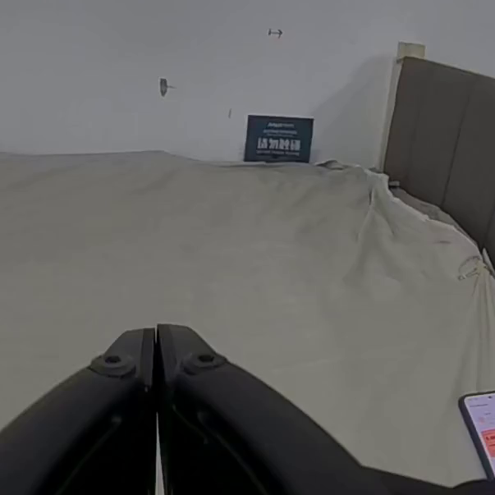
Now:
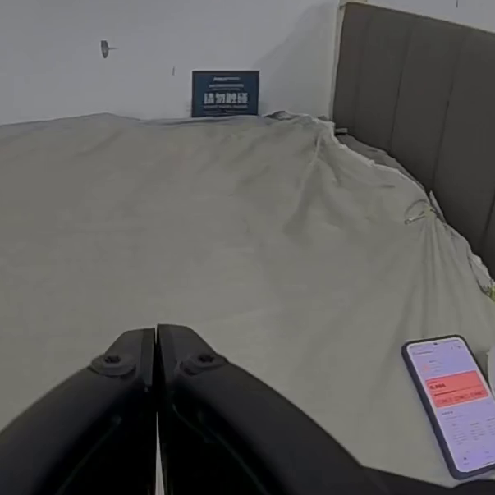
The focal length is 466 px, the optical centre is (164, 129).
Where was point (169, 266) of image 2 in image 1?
[233, 310]
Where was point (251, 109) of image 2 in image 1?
[303, 157]
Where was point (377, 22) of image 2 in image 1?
[433, 77]
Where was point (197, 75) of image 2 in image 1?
[252, 119]
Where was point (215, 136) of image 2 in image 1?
[270, 182]
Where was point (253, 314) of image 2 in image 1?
[317, 363]
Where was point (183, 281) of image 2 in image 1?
[247, 326]
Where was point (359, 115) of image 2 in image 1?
[412, 169]
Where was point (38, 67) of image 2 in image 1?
[95, 100]
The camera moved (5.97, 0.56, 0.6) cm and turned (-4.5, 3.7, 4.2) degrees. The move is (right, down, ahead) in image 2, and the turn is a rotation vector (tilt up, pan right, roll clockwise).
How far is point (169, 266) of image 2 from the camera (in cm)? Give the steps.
In image 1: (233, 310)
Lens distortion: too large to triangulate
Estimated depth: about 57.6 cm
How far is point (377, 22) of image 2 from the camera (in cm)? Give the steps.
In image 1: (433, 77)
Lens distortion: too large to triangulate
Estimated depth: about 89.2 cm
